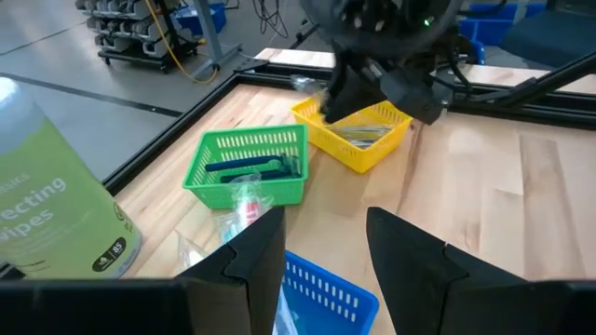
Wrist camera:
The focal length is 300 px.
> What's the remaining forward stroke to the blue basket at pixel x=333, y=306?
12.7 cm
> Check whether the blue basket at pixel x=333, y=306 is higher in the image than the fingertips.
no
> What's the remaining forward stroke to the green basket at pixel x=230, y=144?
33.6 cm
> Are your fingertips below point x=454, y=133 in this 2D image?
yes
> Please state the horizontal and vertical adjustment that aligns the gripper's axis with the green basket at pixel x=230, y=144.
left: 11.5 cm, then down: 6.2 cm
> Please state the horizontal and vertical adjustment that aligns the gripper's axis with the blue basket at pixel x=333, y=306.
right: 2.1 cm, then down: 16.4 cm
